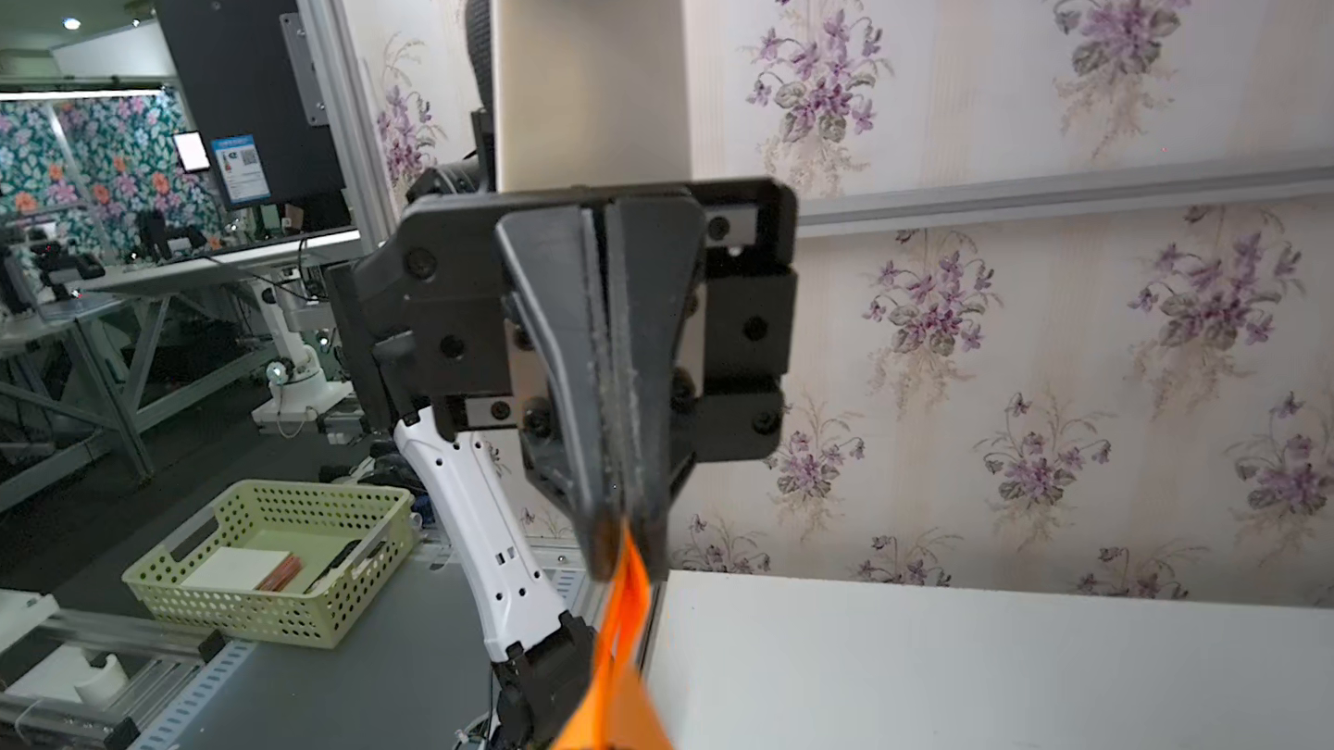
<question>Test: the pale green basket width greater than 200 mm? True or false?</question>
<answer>true</answer>
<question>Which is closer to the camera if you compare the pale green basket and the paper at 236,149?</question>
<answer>the paper</answer>
